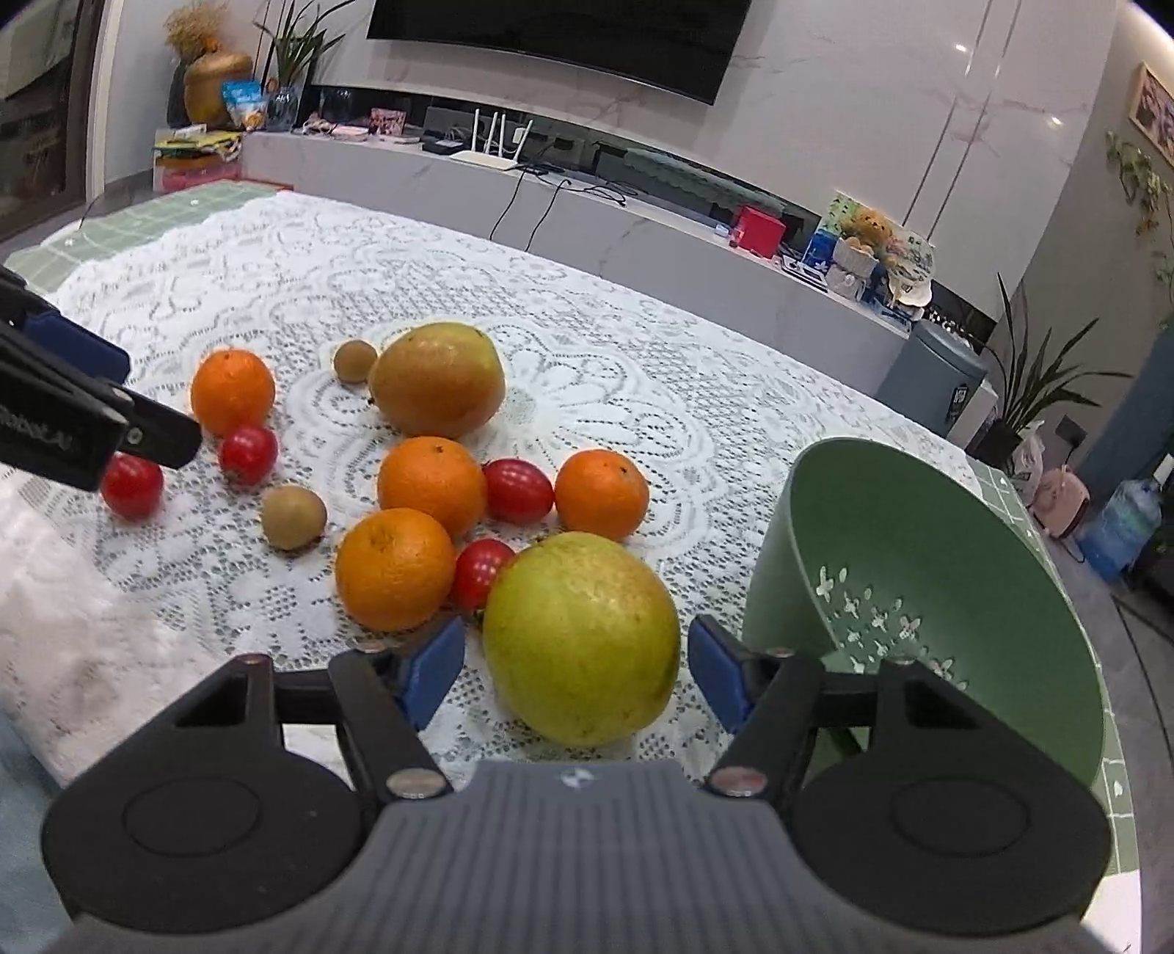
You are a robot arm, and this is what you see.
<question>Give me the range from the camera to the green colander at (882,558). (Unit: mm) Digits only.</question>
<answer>274</answer>
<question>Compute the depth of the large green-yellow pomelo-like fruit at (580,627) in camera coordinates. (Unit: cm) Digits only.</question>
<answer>15.4</answer>
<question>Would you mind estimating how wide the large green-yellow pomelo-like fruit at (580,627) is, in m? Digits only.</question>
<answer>0.060</answer>
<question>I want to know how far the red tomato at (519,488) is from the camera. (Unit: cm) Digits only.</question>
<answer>24.3</answer>
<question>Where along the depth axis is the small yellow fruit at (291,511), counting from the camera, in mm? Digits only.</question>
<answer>197</answer>
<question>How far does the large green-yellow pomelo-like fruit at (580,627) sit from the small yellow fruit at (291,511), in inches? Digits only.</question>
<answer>5.0</answer>
